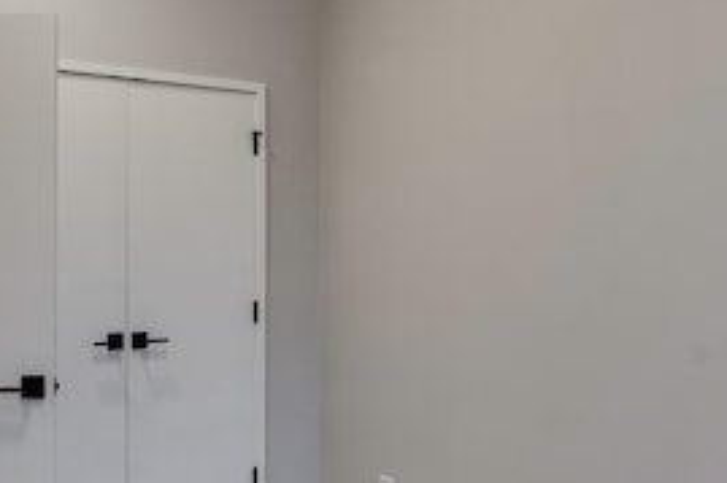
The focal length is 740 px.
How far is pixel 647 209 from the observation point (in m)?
2.37

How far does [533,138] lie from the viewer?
2.68 m

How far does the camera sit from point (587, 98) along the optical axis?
2.53 meters

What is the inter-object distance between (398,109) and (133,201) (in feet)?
3.79

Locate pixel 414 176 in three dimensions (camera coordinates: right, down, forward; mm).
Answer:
(170, -255, 3098)

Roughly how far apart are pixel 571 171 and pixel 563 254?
0.87 ft

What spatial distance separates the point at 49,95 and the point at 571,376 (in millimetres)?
1855

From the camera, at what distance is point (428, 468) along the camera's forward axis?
9.83 feet

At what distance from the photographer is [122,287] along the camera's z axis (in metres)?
2.93

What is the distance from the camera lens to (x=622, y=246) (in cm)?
243

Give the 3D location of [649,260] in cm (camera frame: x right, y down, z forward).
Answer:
(77, 6, 236)

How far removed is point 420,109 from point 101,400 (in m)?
1.75

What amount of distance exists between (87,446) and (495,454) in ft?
5.12

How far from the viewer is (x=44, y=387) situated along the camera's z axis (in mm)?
2103

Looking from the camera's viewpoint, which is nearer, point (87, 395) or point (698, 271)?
point (698, 271)

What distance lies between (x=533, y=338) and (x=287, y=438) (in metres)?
1.32

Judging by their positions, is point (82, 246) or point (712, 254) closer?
point (712, 254)

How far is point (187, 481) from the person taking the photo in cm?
310

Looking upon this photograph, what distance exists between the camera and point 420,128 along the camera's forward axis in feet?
10.1

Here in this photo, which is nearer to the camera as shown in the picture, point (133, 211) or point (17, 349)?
point (17, 349)

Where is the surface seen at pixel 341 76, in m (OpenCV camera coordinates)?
(-0.13, -0.75, 3.46)
